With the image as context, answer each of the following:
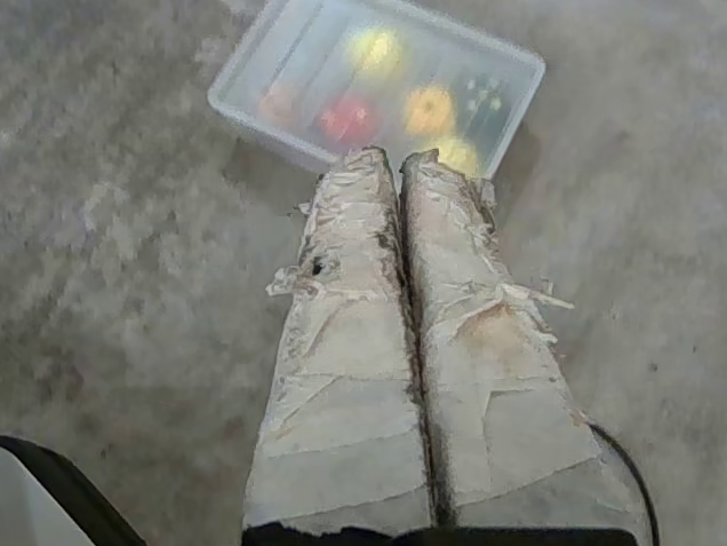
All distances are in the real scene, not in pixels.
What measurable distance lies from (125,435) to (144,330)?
0.094 m

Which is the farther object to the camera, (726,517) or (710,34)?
(710,34)

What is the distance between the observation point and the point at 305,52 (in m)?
0.697

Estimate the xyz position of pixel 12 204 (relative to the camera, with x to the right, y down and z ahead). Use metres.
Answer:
(-0.350, -0.068, 0.711)

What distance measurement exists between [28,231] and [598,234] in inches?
21.48

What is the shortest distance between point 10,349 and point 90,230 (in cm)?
13.1

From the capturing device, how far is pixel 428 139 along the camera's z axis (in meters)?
0.667

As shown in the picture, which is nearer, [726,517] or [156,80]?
[726,517]

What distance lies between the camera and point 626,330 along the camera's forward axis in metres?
0.666

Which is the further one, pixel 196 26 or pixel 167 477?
pixel 196 26

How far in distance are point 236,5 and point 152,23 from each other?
0.092 metres

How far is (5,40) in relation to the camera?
2.511ft

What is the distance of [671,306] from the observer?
0.673 meters

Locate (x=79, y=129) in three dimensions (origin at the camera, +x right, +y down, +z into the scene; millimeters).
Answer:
(-292, -146, 733)

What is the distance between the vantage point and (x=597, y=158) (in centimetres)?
71.4

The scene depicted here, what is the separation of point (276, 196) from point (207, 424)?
22.1 cm

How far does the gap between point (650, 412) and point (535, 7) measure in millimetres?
419

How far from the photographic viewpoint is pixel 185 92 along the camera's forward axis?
74.3 centimetres

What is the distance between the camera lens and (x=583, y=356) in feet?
2.167

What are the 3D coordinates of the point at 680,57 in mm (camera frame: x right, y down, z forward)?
(320, -218, 745)

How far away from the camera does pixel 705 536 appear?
2.031 ft
